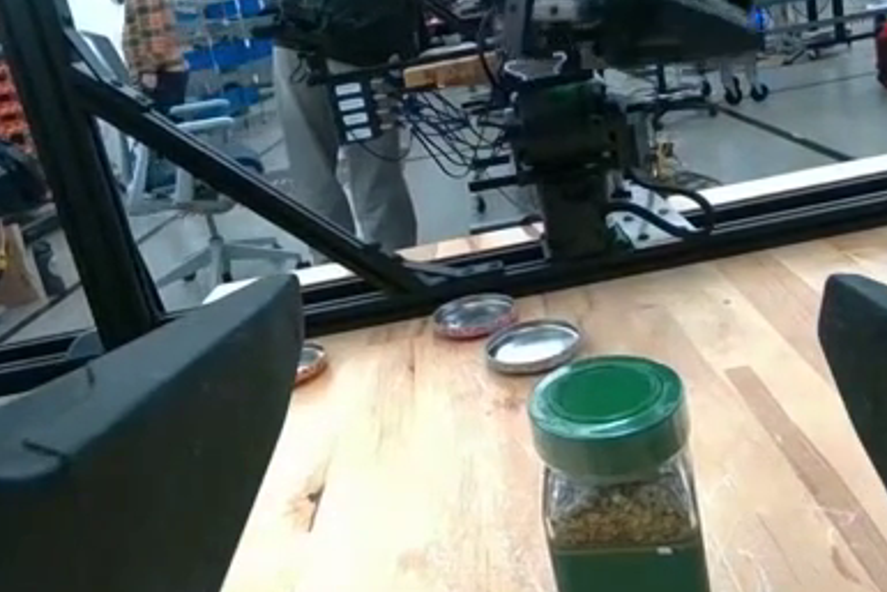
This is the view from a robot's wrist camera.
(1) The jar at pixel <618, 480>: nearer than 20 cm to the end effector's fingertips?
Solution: yes
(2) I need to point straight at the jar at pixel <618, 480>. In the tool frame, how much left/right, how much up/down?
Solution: 2.2 cm to the right, 8.6 cm down
